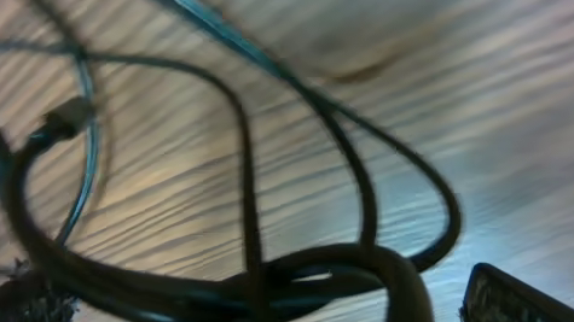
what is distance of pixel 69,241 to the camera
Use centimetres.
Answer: Close to 21.6 cm.
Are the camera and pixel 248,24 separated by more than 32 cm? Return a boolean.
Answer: false
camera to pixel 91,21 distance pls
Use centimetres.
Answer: Somewhere near 16.7 cm.
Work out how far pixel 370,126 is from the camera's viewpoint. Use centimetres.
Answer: Depth: 16.4 cm.
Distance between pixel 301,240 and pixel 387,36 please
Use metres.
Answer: It's about 0.100 m.
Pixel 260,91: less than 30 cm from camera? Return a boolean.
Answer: true
